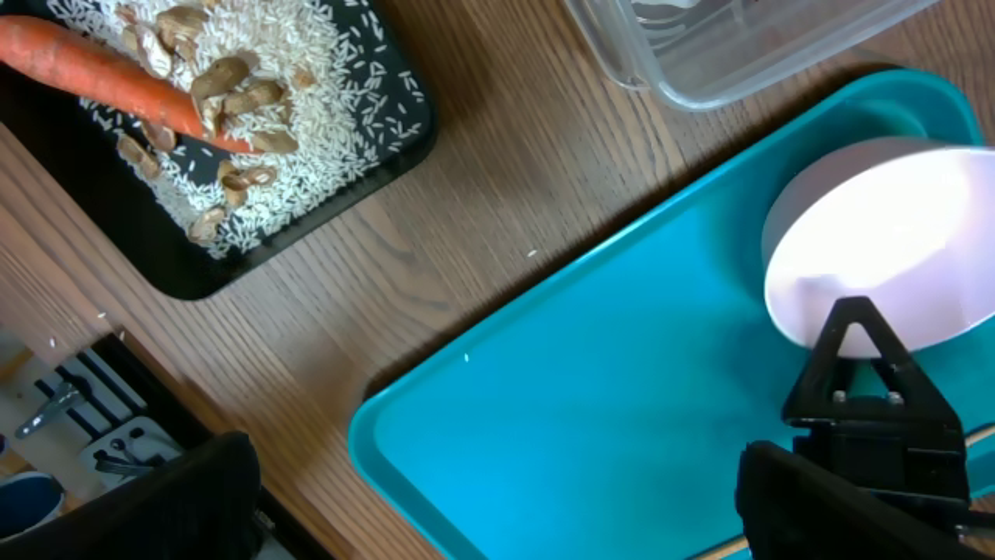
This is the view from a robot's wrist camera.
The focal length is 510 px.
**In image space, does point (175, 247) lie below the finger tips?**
No.

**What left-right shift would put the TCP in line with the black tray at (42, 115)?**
Looks like 24.9 cm to the left.

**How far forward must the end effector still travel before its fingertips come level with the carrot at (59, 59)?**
19.8 cm.

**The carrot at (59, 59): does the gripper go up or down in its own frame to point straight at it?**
Go up.

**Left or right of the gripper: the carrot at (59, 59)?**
I'd say left.

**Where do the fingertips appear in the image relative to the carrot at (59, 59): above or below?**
The fingertips appear below the carrot at (59, 59) in the image.

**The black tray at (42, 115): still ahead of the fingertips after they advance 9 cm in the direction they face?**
yes

